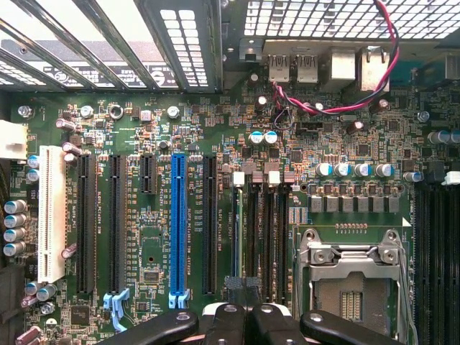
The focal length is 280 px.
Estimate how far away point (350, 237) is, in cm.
19.3
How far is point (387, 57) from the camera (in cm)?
16.6
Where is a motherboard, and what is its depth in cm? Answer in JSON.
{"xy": [169, 201], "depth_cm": 19.2}
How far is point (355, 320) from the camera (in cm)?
19.0
